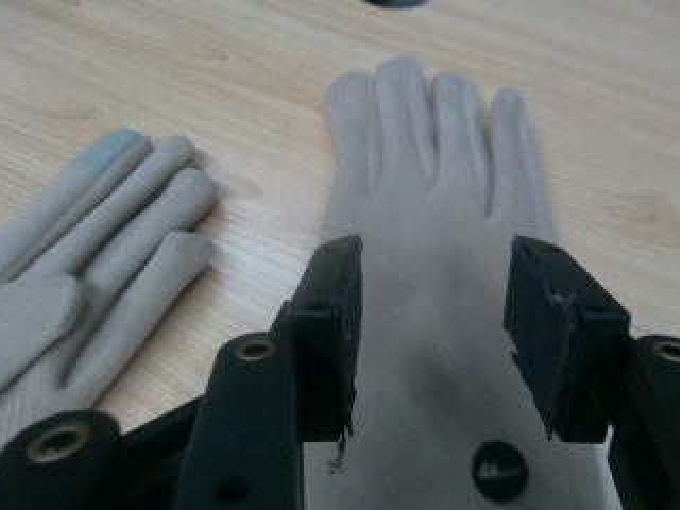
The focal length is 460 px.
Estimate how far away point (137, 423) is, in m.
0.137
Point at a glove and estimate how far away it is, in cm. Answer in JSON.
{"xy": [60, 287], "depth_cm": 12.9}
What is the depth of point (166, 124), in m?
0.204
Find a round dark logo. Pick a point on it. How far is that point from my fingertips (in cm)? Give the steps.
Where the fingertips would meet: pixel (426, 281), depth ≈ 11.2 cm
Round dark logo: pixel (498, 462), depth ≈ 12.1 cm
Ahead = object depth − fingertip depth = 12.1 − 11.2 = 0.9 cm
Right of the fingertips ≈ 2.0 cm
Down from the fingertips ≈ 4.8 cm
Distance = √(ahead² + right² + down²) = √(0.9² + 2.0² + 4.8²) = 5.3 cm
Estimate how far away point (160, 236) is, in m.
0.154
